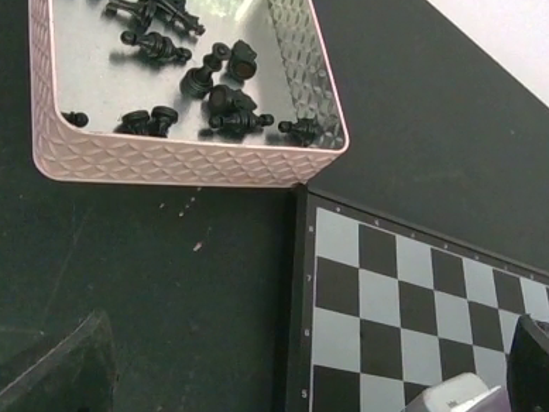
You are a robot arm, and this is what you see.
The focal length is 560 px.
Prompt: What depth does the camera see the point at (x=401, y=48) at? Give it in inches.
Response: approx. 19.7 inches

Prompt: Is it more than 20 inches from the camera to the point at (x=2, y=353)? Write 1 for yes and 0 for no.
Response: 0

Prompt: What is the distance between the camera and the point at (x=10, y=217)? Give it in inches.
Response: approx. 10.6 inches

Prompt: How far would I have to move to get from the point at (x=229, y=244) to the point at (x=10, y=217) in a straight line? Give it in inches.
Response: approx. 4.5 inches

